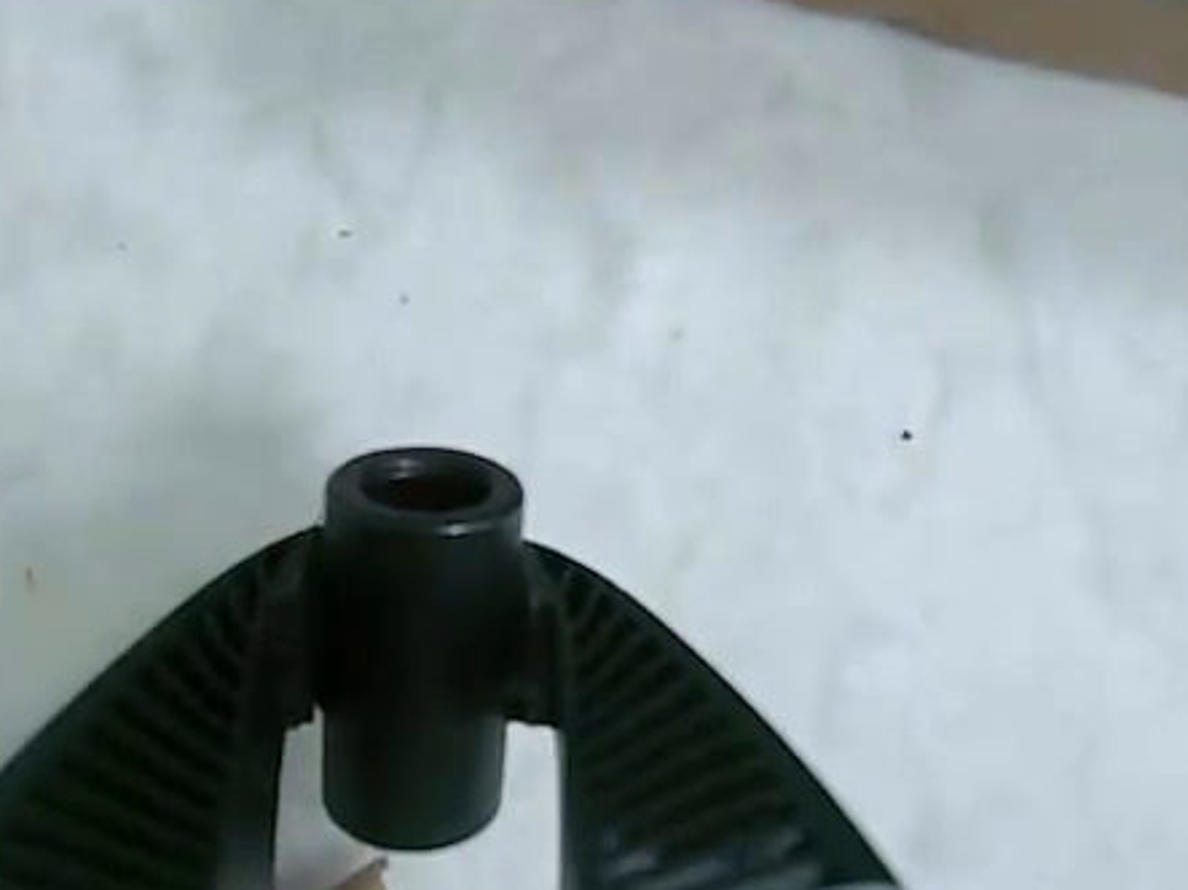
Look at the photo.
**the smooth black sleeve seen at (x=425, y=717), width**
Looks like 2.5 cm.

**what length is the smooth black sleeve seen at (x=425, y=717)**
Roughly 4.0 cm.

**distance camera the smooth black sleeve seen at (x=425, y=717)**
Estimated at 11.6 cm.

